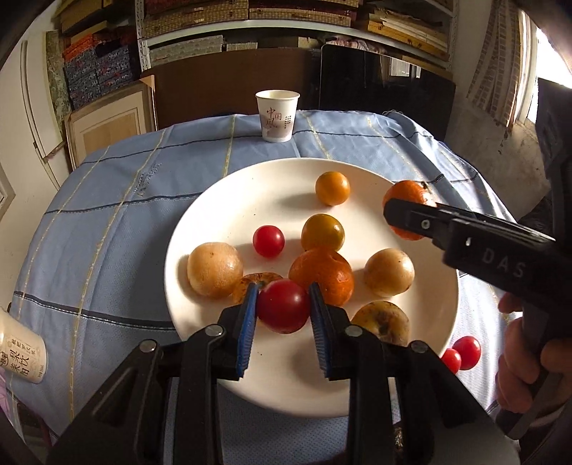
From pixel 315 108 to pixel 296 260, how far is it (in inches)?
44.98

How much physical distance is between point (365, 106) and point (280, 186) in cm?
108.2

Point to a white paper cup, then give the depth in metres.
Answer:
(277, 115), 0.313 metres

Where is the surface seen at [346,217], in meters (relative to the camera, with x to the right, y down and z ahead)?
(0.069, -0.020, 0.230)

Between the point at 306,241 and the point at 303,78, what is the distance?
1098 mm

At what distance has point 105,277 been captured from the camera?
0.573 feet

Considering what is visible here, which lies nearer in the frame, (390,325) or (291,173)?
(390,325)

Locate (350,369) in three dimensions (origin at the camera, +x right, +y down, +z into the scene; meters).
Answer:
(0.024, 0.047, 0.065)

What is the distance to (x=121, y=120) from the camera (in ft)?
2.63

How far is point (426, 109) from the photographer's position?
3.238 ft

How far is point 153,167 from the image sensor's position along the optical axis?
1.008 ft

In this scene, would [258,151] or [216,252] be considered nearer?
[216,252]

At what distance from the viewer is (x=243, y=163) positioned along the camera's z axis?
0.31 m

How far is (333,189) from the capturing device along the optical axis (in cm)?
21.6

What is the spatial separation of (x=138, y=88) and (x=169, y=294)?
3.875 ft

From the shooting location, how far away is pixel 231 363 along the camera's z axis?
6.6 cm

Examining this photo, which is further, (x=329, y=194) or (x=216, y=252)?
(x=329, y=194)

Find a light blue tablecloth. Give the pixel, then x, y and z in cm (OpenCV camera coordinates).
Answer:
(118, 229), at (-20.4, -0.8, 21.8)

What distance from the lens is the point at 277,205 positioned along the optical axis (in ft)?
0.78
